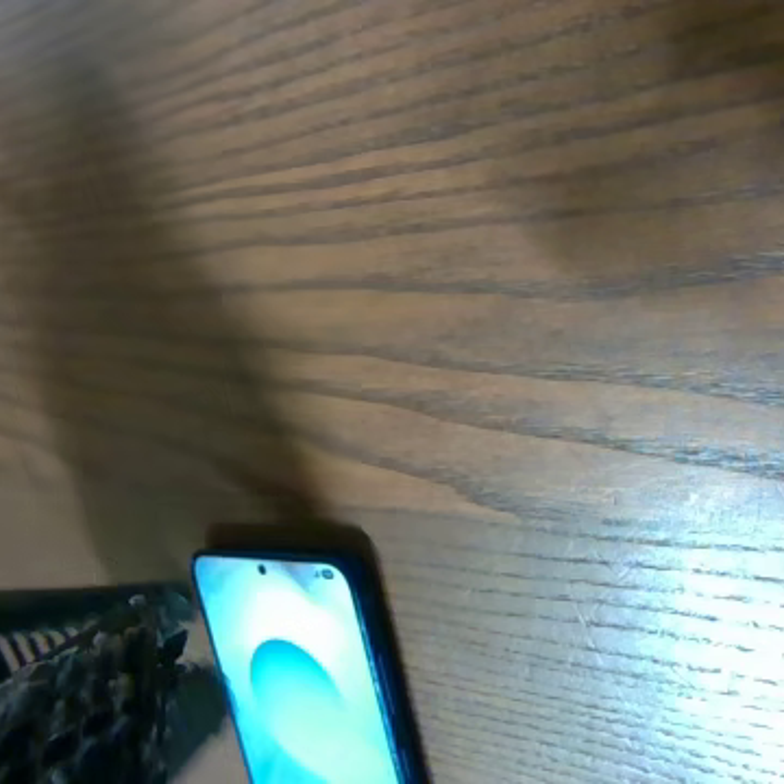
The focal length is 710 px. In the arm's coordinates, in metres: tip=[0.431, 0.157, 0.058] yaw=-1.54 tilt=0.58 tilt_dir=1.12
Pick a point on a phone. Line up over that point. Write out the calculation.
Phone: at (295, 613)
Spot straight below the gripper: (649, 508)
Gap right in the picture ~ -0.099 m
Gap up in the picture ~ -0.047 m
Picture right, in the arm's axes = (cos(yaw), sin(yaw)) = (cos(-1.54), sin(-1.54)) = (0.031, -1.000)
Picture up, in the arm's axes = (-sin(yaw), cos(yaw)) = (1.000, 0.031)
Move = gap right * picture right + gap up * picture up = -0.099 * (0.031, -1.000) + (-0.047) * (1.000, 0.031) = (-0.050, 0.098) m
Target = tip + move = (0.431, 0.157) + (-0.050, 0.098) = (0.381, 0.255) m
Distance to move = sqrt((-0.050)**2 + 0.098**2) = 0.110 m
Lined up before the move (within 0.02 m)? 0.110 >= 0.02, so no
